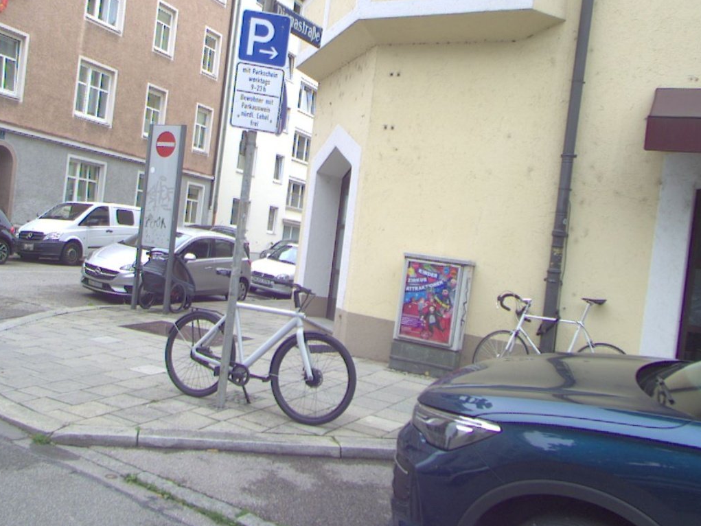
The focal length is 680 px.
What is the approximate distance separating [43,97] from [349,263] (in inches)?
699

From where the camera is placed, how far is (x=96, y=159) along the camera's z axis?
2470 centimetres

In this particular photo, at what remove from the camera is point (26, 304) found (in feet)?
34.2

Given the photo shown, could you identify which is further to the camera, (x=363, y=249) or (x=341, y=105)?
(x=341, y=105)

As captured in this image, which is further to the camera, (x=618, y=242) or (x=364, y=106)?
(x=364, y=106)

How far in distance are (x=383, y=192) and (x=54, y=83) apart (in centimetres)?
1825

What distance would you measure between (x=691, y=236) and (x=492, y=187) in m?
2.04

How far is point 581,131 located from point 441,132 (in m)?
1.55

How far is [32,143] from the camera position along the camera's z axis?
72.0 ft

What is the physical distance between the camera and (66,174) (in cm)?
2344

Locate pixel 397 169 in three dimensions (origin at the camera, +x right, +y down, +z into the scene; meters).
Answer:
(0.57, -1.11, 8.47)

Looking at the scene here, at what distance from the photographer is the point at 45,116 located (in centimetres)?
2232

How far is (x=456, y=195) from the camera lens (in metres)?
8.20

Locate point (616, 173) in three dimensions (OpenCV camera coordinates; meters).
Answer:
(2.80, -0.92, 7.51)

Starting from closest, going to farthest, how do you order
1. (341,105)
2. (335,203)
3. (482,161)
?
(482,161) → (341,105) → (335,203)

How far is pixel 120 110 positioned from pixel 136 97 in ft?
3.25

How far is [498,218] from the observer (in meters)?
8.01

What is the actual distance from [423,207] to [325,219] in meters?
2.63

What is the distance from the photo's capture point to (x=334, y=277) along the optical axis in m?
10.6

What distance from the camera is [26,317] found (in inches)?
355

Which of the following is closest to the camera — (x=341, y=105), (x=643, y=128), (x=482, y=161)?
(x=643, y=128)

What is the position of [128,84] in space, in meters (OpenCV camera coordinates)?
(-8.72, -6.73, 25.75)

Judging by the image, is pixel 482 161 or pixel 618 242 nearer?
pixel 618 242
